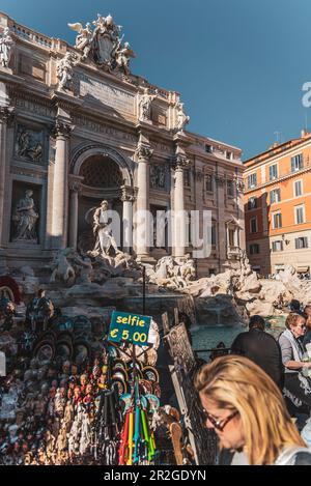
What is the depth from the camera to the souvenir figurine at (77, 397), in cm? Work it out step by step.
Edge pixels: (75, 386), (77, 405)
Actual size across the view: about 23.2 cm
Apparent size = sqrt((77 - 75)^2 + (405 - 386)^2) = 19 px
Focal length: about 320 px
Distance from the camera = focal length * actual size / apparent size = 320 * 23.2 / 19 = 390.7 cm
